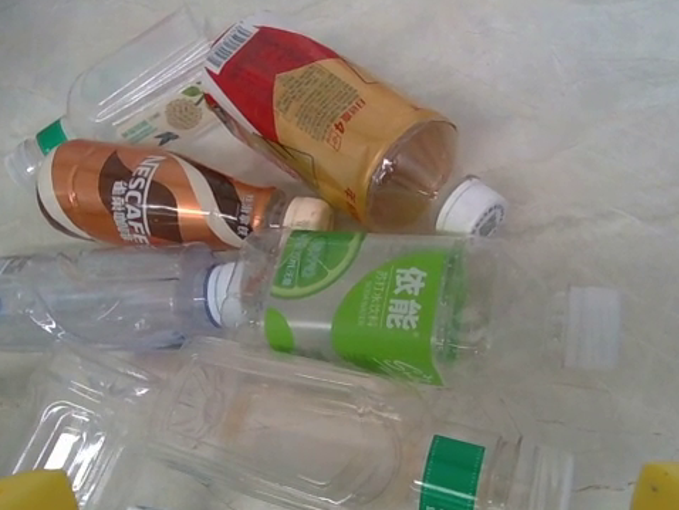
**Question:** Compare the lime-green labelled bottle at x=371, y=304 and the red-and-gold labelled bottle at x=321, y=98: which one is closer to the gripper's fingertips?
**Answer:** the lime-green labelled bottle

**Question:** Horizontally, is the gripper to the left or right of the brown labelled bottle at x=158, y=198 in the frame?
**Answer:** right

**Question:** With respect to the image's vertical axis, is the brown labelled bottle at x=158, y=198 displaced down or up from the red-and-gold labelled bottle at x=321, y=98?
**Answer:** down

